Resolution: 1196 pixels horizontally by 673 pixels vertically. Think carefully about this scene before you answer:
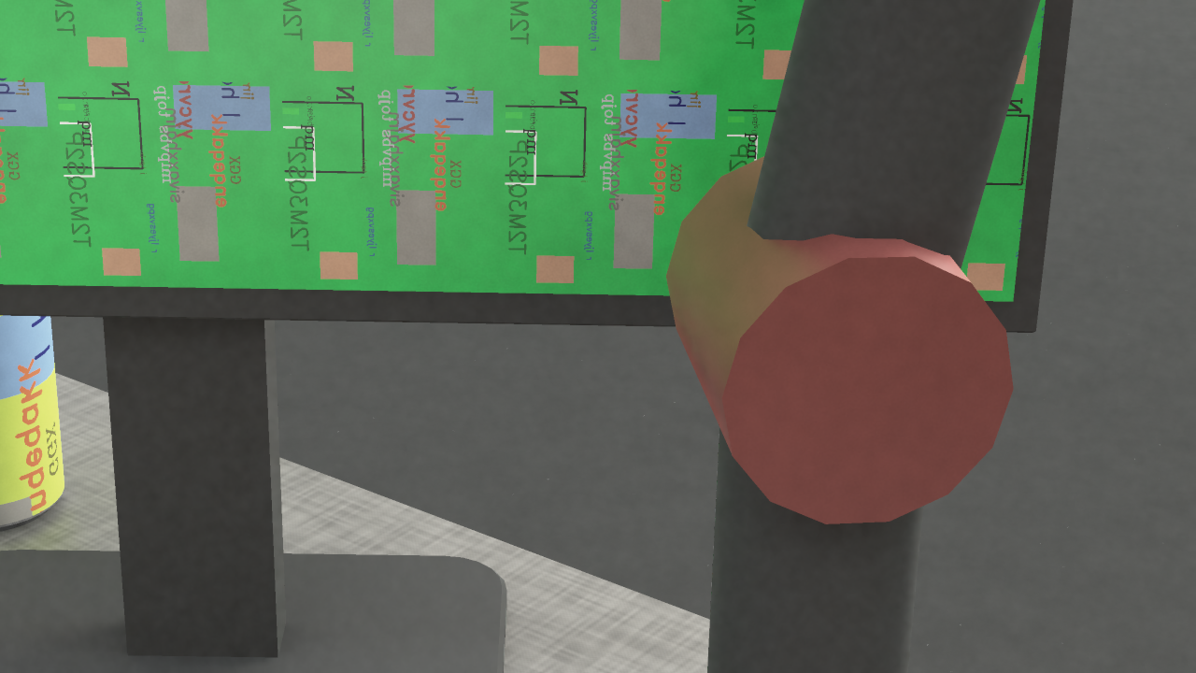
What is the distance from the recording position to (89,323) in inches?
105.13

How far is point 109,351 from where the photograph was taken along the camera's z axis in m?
0.756

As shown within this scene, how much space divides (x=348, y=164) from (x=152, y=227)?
6.9 centimetres

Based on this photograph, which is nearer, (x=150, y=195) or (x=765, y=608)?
(x=765, y=608)

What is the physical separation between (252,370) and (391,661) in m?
0.124

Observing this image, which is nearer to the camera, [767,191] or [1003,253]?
[767,191]

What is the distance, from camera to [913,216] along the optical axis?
1.884 feet

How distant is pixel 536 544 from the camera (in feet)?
7.193

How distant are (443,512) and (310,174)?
5.076ft

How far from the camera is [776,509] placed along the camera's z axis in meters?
0.611

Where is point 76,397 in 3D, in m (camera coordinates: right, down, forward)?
(-0.244, 0.029, 1.029)

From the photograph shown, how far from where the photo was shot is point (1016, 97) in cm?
71.3

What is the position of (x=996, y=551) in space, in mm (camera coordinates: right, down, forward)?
(399, 215, 2202)

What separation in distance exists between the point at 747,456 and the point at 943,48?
0.118m

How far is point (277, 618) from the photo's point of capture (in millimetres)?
804

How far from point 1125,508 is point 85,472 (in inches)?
60.82

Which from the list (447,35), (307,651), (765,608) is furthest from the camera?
(307,651)

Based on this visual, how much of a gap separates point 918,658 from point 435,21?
55.63 inches

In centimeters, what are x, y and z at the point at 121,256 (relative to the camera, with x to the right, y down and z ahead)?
(-15.8, -2.7, 73.2)

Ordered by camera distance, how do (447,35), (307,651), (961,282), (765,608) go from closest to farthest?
(961,282)
(765,608)
(447,35)
(307,651)

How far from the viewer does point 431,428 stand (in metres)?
2.427

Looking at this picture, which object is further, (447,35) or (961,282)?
(447,35)

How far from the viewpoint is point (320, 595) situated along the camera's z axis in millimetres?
847
